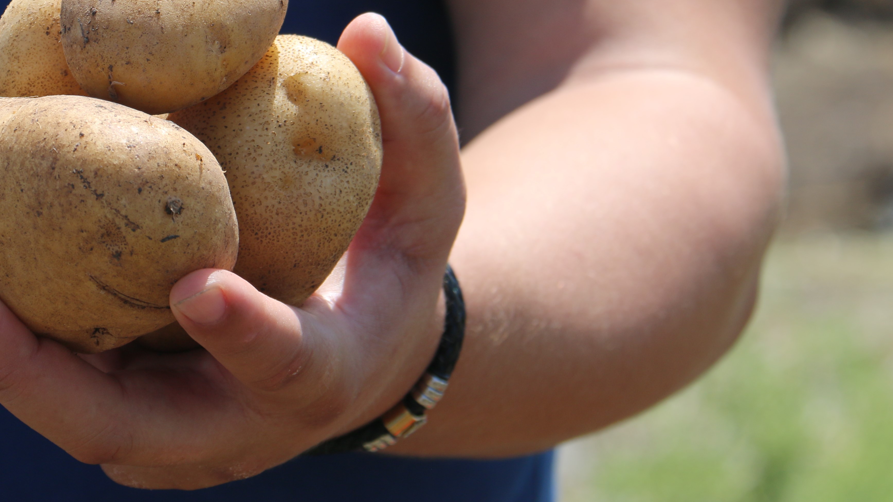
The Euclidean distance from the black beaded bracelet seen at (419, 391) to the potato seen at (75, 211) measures fourteen centimetres.
